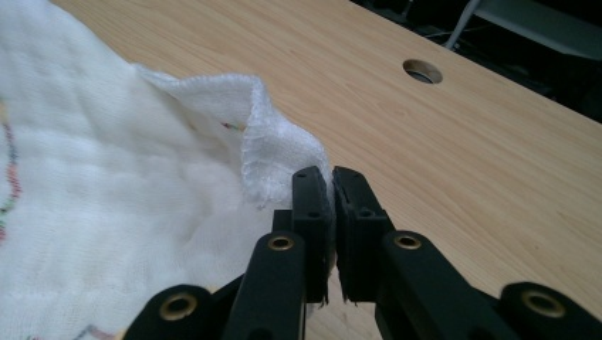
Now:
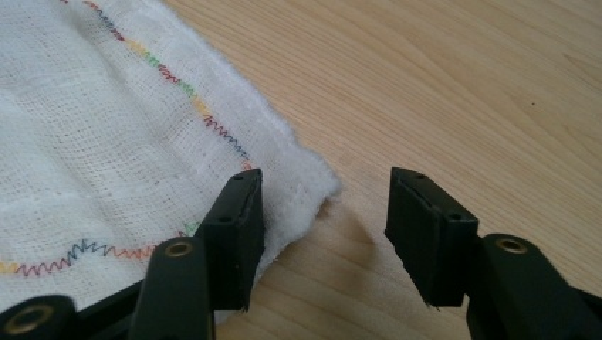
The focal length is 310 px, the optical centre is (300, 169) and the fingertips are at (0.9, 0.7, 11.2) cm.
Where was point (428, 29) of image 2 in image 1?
[459, 186]
